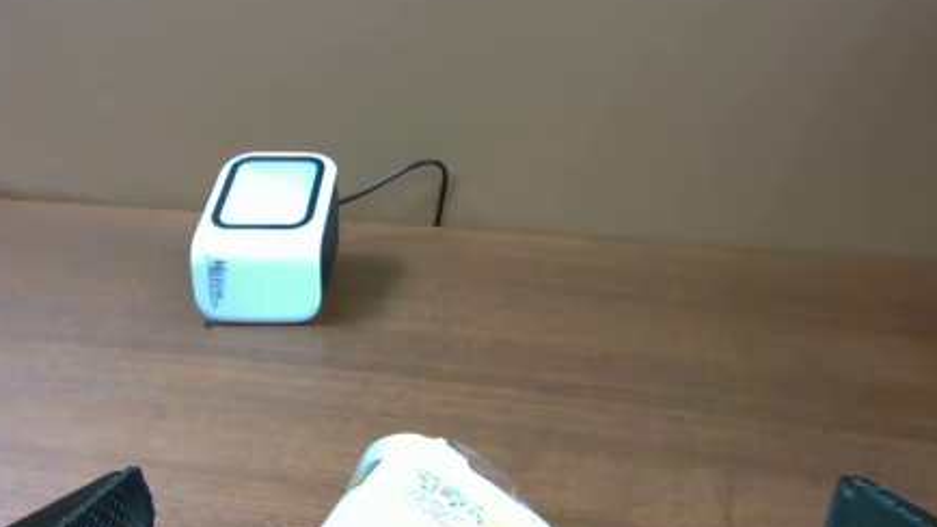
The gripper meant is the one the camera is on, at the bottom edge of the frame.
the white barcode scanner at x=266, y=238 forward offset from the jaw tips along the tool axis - 14.5 in
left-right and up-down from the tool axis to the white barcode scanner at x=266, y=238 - left by 6.1 in, down by 4.8 in
